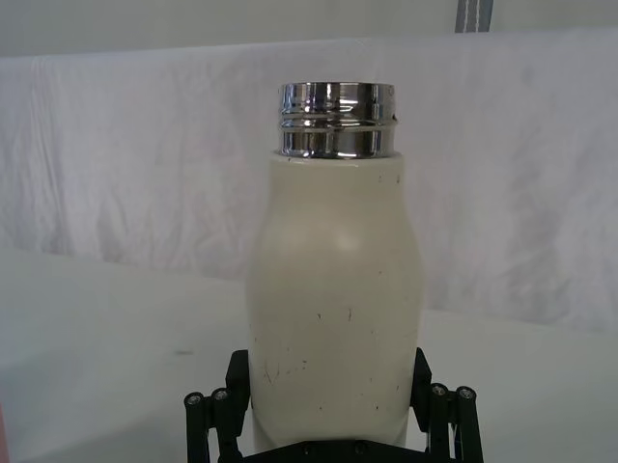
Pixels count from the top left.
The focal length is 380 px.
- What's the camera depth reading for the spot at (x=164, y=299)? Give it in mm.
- About 474 mm
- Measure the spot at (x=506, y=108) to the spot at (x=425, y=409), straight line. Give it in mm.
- About 386 mm
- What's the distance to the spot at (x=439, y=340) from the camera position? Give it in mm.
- About 399 mm
